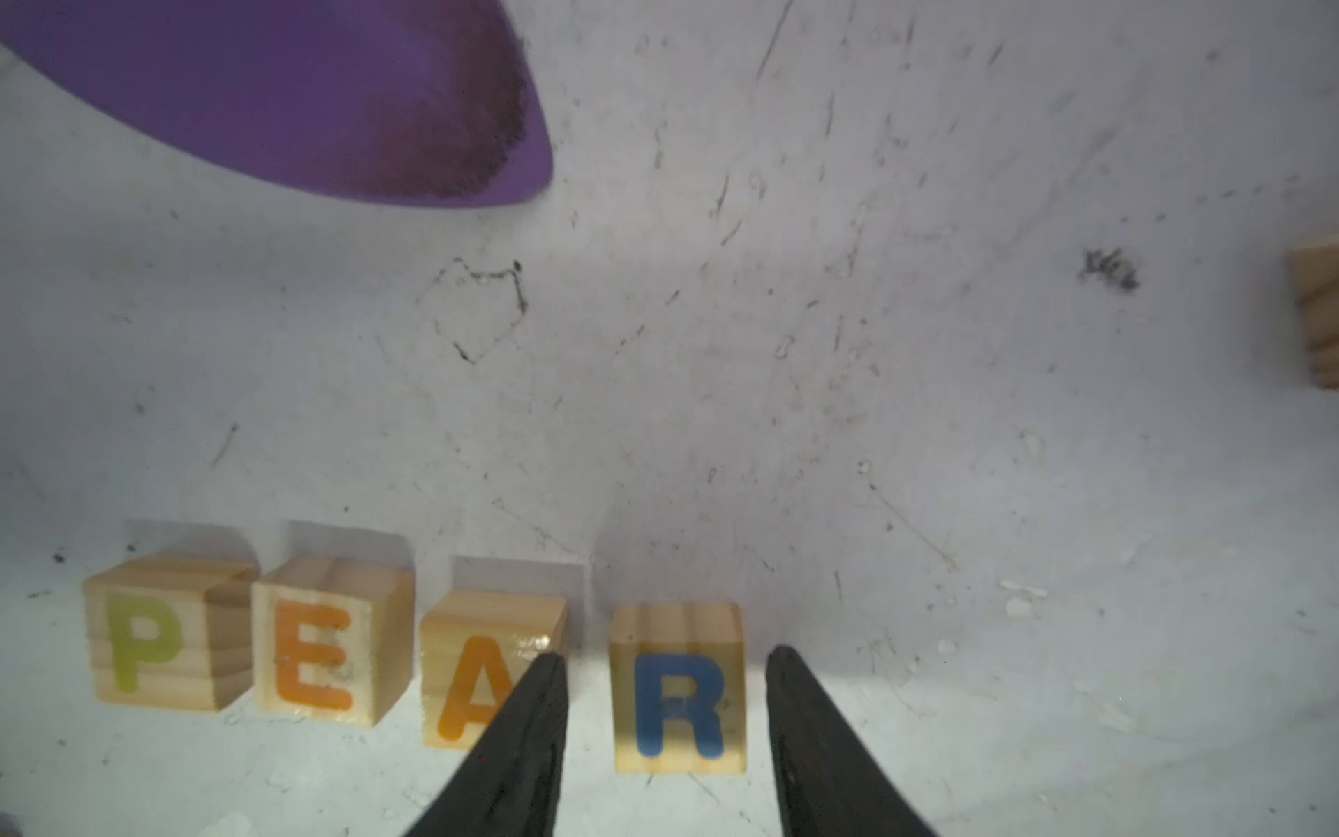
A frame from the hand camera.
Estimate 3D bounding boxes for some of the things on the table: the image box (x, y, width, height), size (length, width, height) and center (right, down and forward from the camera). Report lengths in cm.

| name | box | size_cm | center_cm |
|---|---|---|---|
| wooden letter block | [610, 603, 136, 171] | [2.9, 2.8, 1.8] | [0.2, 5.5, 10.8] |

